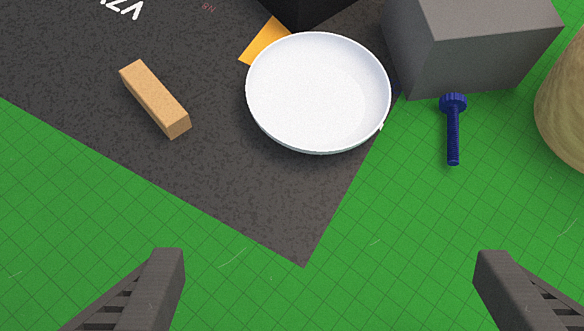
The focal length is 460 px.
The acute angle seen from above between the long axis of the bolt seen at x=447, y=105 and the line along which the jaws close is 81 deg.
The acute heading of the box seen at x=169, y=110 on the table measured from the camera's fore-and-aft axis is 45 deg.
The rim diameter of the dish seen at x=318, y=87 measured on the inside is 9.8 cm.
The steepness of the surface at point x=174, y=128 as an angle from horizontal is 90 deg.
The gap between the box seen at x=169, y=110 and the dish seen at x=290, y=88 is 4.0 cm.
